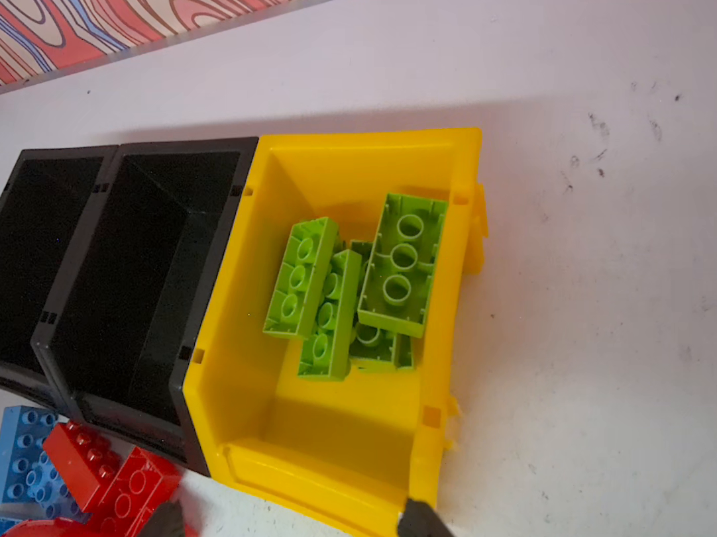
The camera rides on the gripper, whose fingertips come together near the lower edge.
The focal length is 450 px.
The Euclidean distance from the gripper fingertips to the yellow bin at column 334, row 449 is 0.169 meters.
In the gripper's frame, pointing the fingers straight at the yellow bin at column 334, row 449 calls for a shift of 0.022 meters right and 0.111 meters down.
